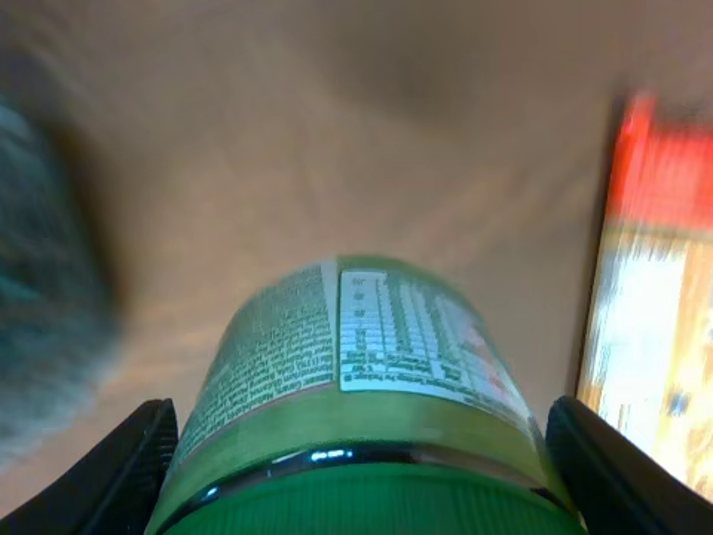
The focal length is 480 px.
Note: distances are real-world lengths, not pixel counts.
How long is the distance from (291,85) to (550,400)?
0.27 metres

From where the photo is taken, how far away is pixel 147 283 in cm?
34.0

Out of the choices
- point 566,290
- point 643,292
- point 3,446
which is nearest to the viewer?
point 643,292

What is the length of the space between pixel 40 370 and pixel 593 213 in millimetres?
385

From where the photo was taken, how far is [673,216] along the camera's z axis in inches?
10.66

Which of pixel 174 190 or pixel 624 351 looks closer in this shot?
pixel 624 351

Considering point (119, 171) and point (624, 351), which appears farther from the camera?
point (119, 171)

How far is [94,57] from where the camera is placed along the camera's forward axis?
339 millimetres

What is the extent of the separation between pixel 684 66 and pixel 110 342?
0.42m

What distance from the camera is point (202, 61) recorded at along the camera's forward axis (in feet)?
1.08

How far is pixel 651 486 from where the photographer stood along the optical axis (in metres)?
0.06

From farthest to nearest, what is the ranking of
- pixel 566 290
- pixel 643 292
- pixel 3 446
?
pixel 3 446, pixel 566 290, pixel 643 292

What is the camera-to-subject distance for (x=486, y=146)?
311 mm

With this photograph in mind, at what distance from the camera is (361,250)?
322mm

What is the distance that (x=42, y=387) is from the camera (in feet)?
1.10

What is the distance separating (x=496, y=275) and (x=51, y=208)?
1.005ft

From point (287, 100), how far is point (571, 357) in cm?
25.3

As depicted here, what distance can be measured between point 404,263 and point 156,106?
20.3cm

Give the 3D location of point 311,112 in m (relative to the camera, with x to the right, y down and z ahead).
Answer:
(-0.030, -0.104, 0.323)

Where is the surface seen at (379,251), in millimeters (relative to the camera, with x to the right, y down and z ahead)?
(16, -10, 321)

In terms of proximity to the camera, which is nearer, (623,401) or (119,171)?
(623,401)

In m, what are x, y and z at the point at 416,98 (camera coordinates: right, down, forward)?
(0.040, -0.111, 0.315)

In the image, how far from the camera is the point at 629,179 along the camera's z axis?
277 millimetres
